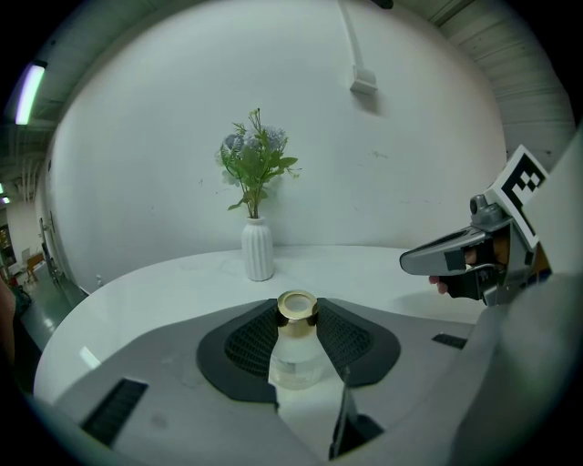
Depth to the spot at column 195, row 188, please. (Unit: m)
About 0.370 m.
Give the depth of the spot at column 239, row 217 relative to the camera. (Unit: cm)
About 40.3 cm.
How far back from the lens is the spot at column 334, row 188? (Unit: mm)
About 396 mm.
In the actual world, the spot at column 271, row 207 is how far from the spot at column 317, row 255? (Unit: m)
About 0.193 m.
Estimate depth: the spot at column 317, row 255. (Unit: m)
About 0.373 m.
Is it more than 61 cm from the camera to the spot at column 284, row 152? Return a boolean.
False
